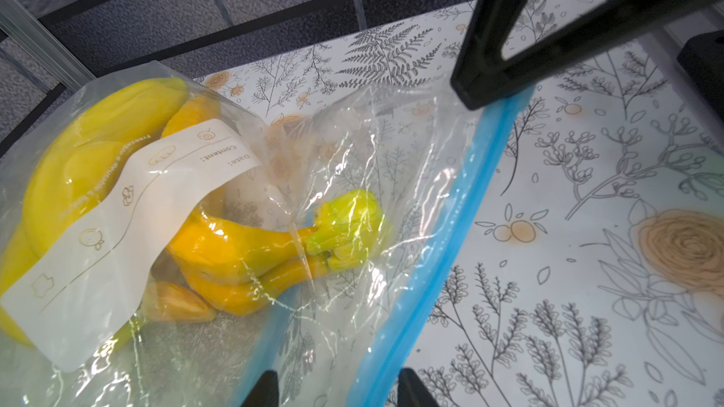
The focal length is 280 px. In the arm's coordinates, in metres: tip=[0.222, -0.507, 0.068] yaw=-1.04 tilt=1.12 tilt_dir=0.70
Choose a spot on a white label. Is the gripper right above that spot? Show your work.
White label: pixel (73, 300)
Going straight down, the gripper lands at: (367, 397)
Error right in the picture ≈ -0.123 m
Error up in the picture ≈ 0.035 m
Picture right, in the arm's axes = (cos(yaw), sin(yaw)) = (cos(-1.04), sin(-1.04)) = (0.506, -0.862)
Picture up, in the arm's axes = (-sin(yaw), cos(yaw)) = (0.862, 0.506)
Move = error right * picture right + error up * picture up = -0.123 * (0.506, -0.862) + 0.035 * (0.862, 0.506) = (-0.032, 0.124) m
Goal = tip + move = (0.222, -0.507) + (-0.032, 0.124) = (0.190, -0.383) m
Length of the move = sqrt((-0.032)^2 + 0.124^2) = 0.128 m
Lined up (within 0.02 m)? 0.128 >= 0.02, so no
